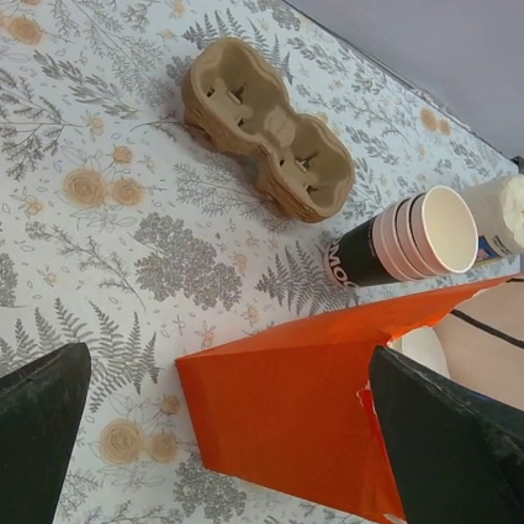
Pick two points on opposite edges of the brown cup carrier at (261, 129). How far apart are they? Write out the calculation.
Physical size ≈ 21.3 cm
Opposite edges: (193, 61), (340, 208)
Size in pixels = √((340 − 193)² + (208 − 61)²) = 208 px
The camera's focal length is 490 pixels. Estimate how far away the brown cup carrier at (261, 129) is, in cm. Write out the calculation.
Distance from the camera = focal length × physical size ÷ size in pixels = 490 × 21.3 ÷ 208 = 50.2 cm
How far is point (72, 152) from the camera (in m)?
0.457
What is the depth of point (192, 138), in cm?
52.9
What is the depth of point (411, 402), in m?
0.117
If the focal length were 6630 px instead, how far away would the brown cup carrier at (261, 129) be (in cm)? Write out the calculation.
Distance from the camera = focal length × physical size ÷ size in pixels = 6630 × 21.3 ÷ 208 = 678.9 cm
